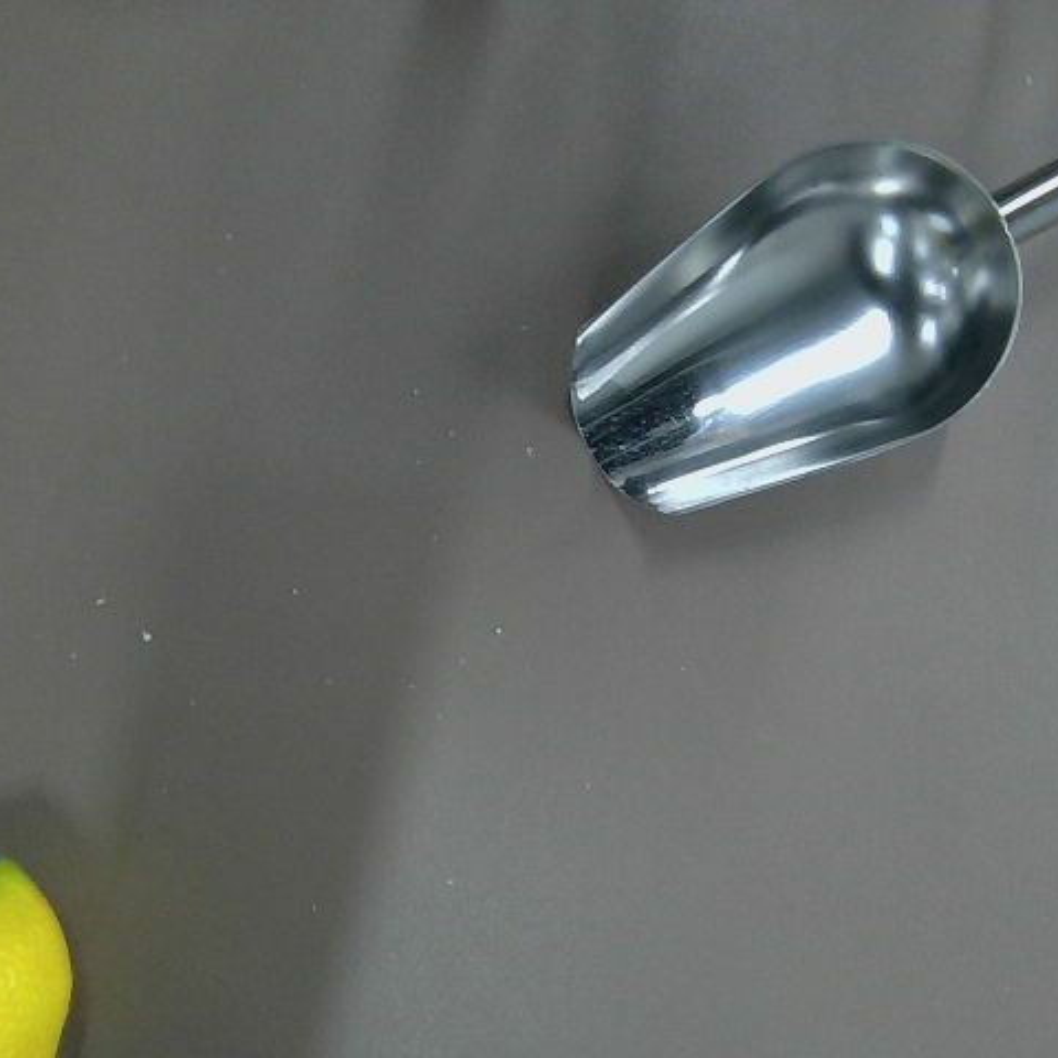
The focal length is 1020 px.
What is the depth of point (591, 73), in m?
0.36
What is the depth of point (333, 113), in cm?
35.4
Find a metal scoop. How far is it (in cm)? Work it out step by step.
Pixel: (812, 329)
Endpoints: (840, 145), (1001, 360)
Span in the image = √((1001 − 840)² + (360 − 145)²) = 269 px
Actual span ≈ 8.7 cm
Distance = focal length × actual span ÷ span in the image = 1020 × 8.7 ÷ 269 = 33.0 cm
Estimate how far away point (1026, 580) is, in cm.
36.3
